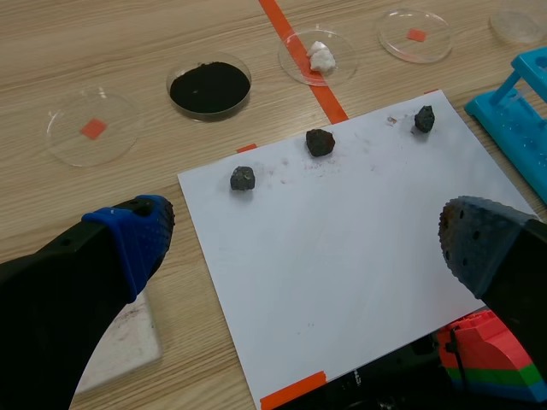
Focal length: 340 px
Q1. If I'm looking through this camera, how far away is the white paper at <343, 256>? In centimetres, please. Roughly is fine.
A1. 28cm

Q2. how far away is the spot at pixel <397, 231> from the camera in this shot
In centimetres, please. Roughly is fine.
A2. 30cm

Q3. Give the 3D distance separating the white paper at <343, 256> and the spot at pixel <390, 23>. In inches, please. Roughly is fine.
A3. 13in

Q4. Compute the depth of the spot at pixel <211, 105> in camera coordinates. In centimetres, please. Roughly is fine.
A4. 35cm

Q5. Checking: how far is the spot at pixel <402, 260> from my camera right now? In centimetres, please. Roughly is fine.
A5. 29cm

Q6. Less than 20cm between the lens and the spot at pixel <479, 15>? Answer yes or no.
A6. no

